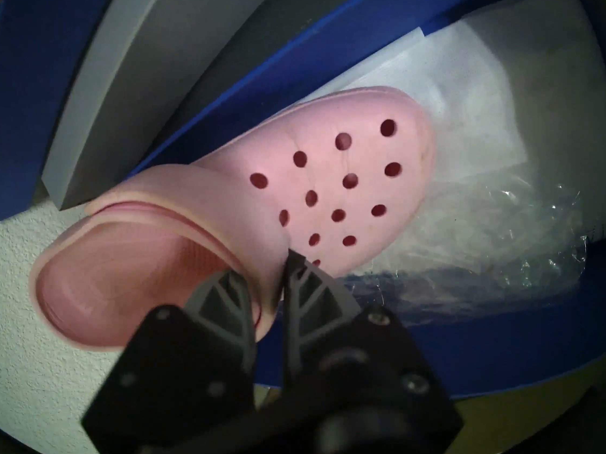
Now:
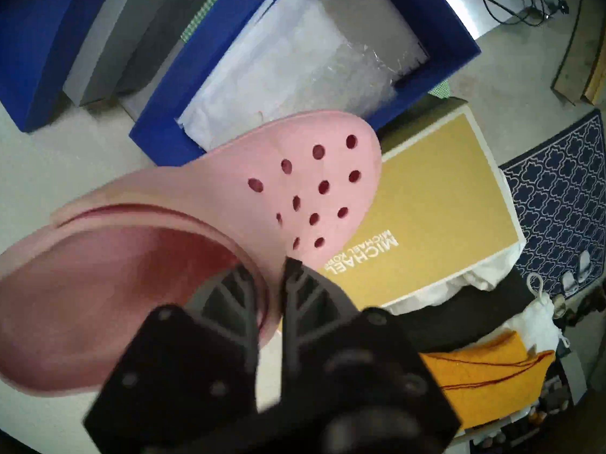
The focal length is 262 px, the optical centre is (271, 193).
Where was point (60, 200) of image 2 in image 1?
[28, 332]
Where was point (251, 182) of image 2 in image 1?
moved
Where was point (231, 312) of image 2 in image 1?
on the gripper
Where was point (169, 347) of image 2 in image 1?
on the gripper
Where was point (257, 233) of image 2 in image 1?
moved
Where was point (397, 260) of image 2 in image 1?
out of view
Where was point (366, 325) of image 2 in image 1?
on the gripper
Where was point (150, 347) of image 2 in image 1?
on the gripper
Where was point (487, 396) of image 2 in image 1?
out of view
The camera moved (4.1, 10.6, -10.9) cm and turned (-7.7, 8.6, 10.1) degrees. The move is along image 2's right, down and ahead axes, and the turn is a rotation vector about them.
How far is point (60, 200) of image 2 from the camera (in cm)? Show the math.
In image 1: (28, 332)
Lens distortion: too large to triangulate
Depth by eye ~ 24.8 cm
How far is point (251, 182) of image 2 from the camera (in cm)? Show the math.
In image 1: it moved, so can't triangulate
Depth by eye ~ 13.8 cm
